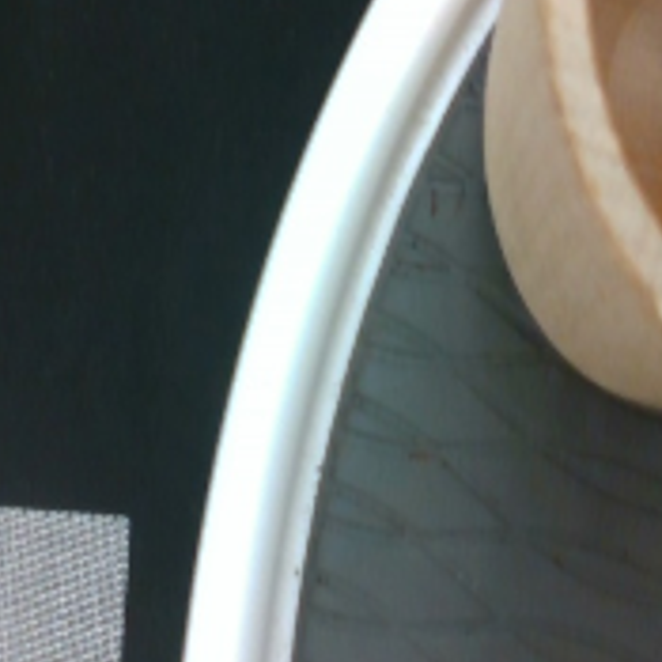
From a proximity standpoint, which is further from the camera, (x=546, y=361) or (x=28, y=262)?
(x=28, y=262)

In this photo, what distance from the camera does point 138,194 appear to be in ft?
1.142

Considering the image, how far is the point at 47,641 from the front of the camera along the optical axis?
338 mm

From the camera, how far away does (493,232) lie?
156 millimetres

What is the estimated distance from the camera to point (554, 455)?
15.4cm

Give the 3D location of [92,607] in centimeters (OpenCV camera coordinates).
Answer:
(-8.6, 6.6, 33.7)

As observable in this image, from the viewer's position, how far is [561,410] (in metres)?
0.154

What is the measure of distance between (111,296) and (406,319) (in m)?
0.212

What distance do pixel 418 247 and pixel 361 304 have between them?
0.012 metres

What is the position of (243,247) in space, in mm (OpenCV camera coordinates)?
(-32, -21, 342)

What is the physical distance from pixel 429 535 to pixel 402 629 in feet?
0.036

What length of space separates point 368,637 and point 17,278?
23.8 cm

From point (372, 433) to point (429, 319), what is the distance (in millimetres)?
16

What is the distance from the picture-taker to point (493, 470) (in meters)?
0.154

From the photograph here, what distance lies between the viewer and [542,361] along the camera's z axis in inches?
6.08

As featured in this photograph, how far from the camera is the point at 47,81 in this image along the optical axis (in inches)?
14.03

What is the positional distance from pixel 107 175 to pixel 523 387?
23.2 centimetres

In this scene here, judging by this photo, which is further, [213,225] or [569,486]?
[213,225]

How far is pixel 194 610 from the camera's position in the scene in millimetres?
149

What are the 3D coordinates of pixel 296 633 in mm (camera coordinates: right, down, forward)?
(-6, 33, 153)

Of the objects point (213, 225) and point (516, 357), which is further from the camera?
point (213, 225)
